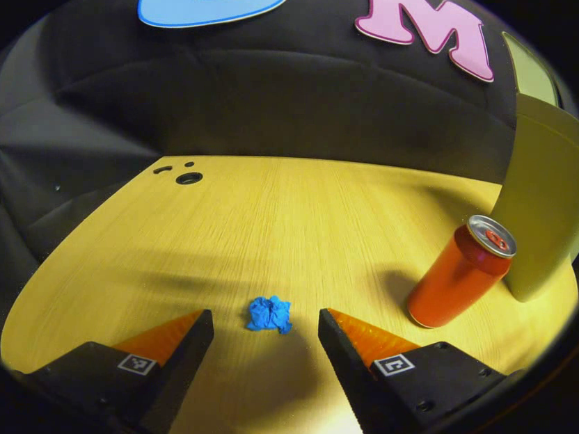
- Tell me the distance from the camera to point (119, 316). [inches] No need to be exact.
- about 6 inches
- Am I right that point (168, 312) is closer to the camera than point (373, 184), or not? Return a boolean.
- true
- Give the 3D distance separating point (427, 297) and point (273, 374). [inches] No need to be exact.
- about 6 inches
- Is point (273, 374) located more distant from the camera compared to point (171, 76)? Return a boolean.
- false
- Which of these is closer to the viewer: point (427, 297) or point (234, 211)?
- point (427, 297)
- Distance between point (119, 316) and point (234, 211) please
[inches] No need to be exact.
- about 9 inches
